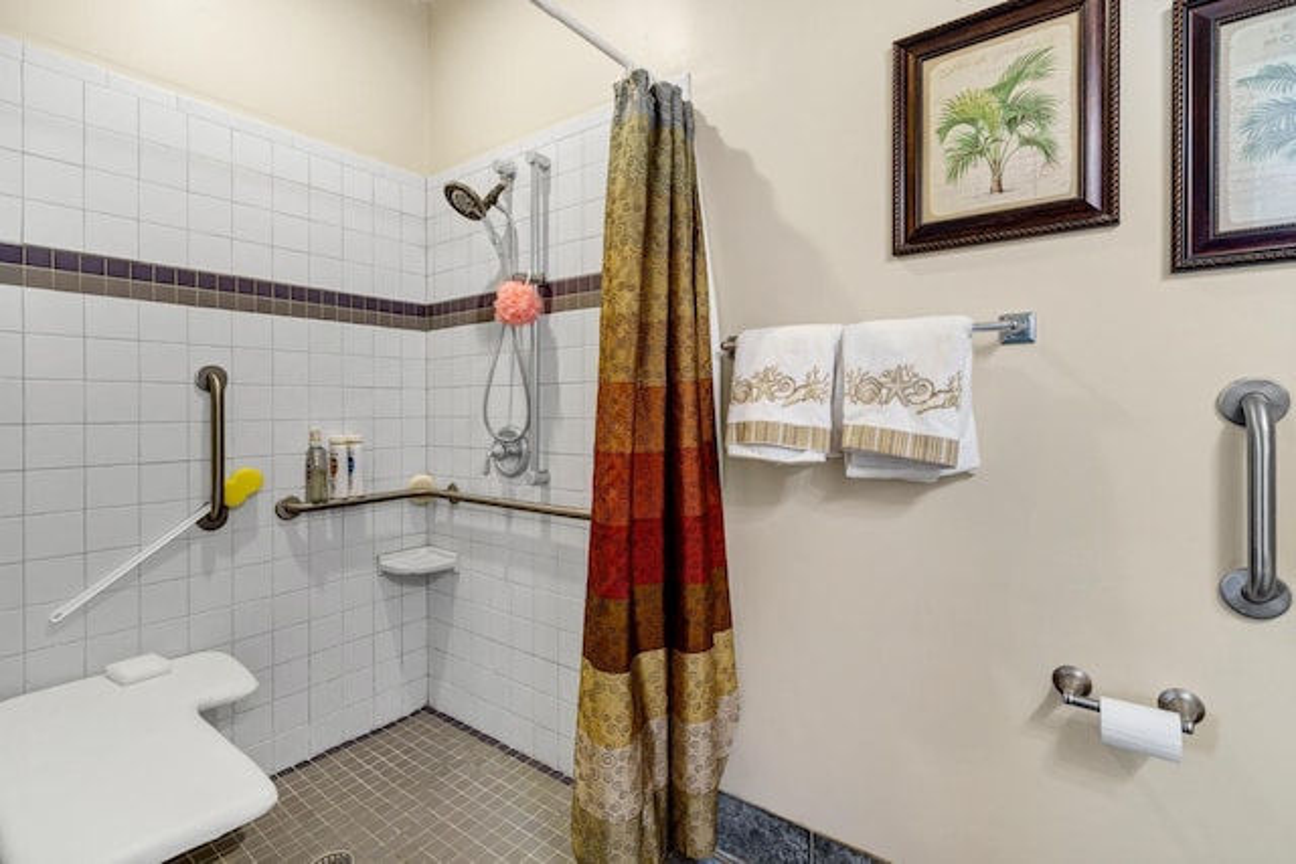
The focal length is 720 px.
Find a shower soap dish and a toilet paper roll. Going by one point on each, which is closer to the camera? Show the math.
Shower soap dish: pixel (418, 561), depth ≈ 169.3 cm
Toilet paper roll: pixel (1141, 729), depth ≈ 86.2 cm
Comparison: 86.2 < 169.3
Answer: toilet paper roll
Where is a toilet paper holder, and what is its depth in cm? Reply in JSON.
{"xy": [1167, 699], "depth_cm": 90.8}
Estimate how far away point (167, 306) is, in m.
1.340
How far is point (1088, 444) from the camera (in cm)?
95.4
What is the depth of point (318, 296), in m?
1.561
